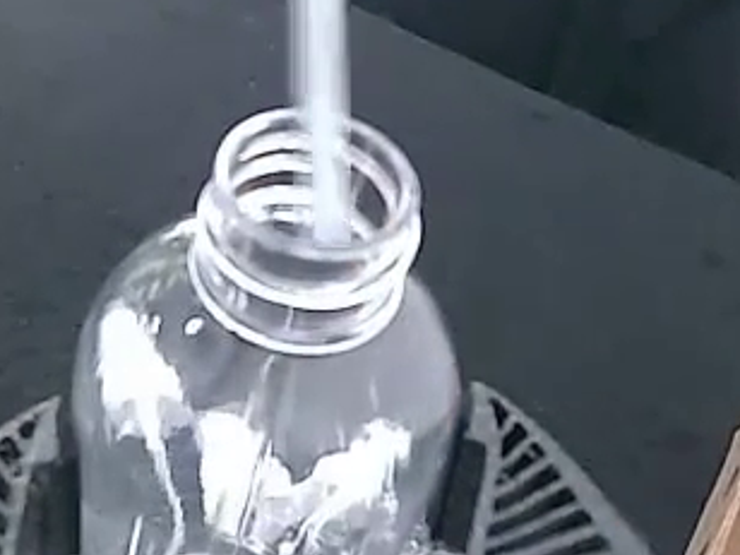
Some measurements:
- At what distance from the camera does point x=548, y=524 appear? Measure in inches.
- Somewhere near 4.3 inches.
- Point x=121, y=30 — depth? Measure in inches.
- The depth is 17.6 inches.
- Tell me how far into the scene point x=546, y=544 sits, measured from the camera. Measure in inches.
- 4.2 inches, roughly.
